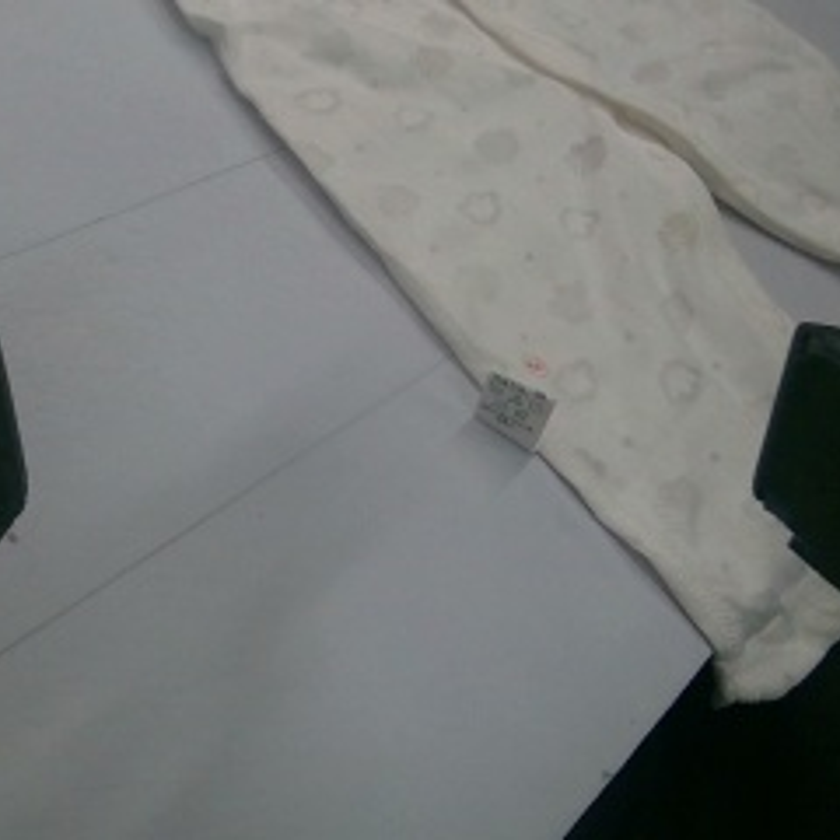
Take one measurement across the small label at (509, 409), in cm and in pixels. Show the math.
Physical size: about 1.9 cm
Endpoints: (482, 396), (544, 427)
Size in the image = sqrt((544 - 482)^2 + (427 - 396)^2) = 69 px
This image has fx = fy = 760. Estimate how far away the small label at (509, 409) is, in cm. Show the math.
Depth = focal length * physical size / size in the image = 760 * 1.9 / 69 = 20.9 cm
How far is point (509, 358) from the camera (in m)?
0.228
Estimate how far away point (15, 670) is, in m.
0.157
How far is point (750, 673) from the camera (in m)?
0.198
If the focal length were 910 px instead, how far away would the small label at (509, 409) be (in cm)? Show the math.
Depth = focal length * physical size / size in the image = 910 * 1.9 / 69 = 25.1 cm
